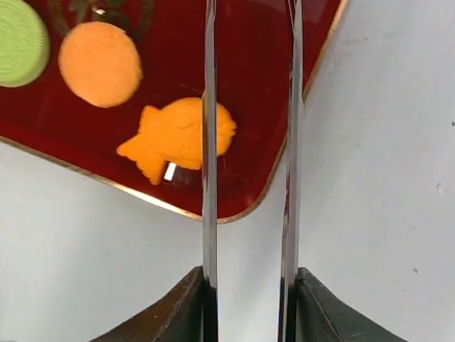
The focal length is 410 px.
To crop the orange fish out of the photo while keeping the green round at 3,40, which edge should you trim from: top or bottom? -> Bottom.
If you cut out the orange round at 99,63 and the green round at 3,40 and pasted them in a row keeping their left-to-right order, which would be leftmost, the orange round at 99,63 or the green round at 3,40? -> The green round.
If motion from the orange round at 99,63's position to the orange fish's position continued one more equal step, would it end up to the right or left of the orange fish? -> Right.
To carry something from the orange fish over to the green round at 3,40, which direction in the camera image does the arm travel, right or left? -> Left.
